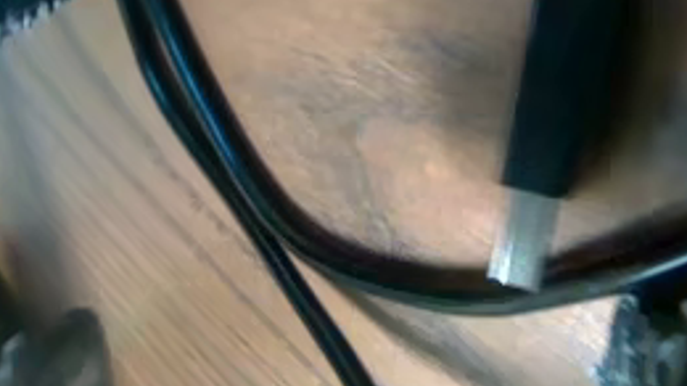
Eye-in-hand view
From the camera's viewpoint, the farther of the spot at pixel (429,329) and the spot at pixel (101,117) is the spot at pixel (101,117).
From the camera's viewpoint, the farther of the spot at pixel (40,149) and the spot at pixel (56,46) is the spot at pixel (40,149).
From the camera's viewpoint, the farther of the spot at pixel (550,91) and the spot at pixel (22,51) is the spot at pixel (22,51).
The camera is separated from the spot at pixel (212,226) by 175 millimetres.
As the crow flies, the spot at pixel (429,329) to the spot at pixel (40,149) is 159 millimetres.
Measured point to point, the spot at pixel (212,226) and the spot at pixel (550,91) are 101 millimetres apart.
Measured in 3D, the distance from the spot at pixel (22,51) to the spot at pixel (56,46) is 28 millimetres.
